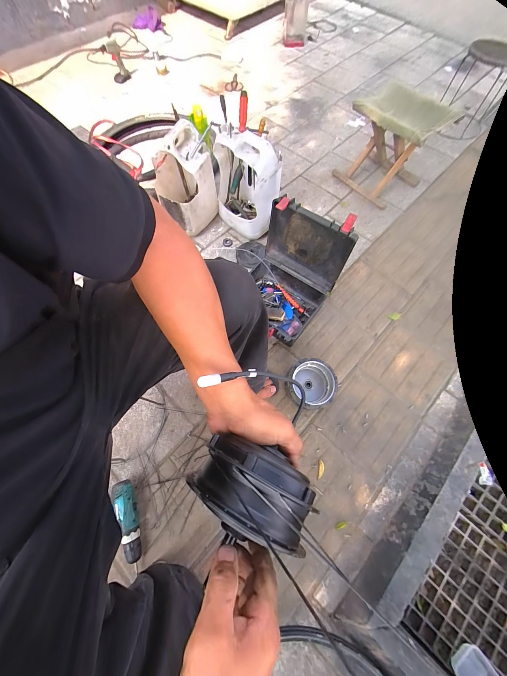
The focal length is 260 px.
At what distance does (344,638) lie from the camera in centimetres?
58.5

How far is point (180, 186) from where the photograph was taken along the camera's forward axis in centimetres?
107.9

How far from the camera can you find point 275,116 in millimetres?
1422

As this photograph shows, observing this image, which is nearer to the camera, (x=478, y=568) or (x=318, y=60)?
(x=478, y=568)

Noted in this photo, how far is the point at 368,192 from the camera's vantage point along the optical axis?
1.115 meters

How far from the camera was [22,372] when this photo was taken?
21.5 cm

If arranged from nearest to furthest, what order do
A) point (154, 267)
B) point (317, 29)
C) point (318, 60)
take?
point (154, 267), point (318, 60), point (317, 29)

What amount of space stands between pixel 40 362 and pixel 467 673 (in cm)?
108.2

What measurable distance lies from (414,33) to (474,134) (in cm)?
101.2

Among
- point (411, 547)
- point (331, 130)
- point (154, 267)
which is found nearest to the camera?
point (154, 267)

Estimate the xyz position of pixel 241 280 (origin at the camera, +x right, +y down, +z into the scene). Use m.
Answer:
(-0.018, -0.085, 0.379)

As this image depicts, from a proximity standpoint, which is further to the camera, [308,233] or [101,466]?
[308,233]

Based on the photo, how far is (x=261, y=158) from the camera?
83.6 cm

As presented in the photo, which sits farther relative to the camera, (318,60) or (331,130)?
(318,60)

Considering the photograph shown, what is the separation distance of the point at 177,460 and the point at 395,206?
1.305 metres

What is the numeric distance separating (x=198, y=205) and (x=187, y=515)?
101.3 cm

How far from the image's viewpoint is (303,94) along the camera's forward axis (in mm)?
1442

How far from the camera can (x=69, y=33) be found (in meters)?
1.631

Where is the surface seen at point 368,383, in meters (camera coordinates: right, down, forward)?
(0.377, 0.150, 0.837)

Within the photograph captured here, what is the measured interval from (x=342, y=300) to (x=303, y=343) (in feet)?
0.784

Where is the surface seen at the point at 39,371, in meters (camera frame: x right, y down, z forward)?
(-0.199, 0.032, 0.238)

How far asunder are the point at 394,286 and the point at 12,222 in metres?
1.071

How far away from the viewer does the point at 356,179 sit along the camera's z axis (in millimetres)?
1198
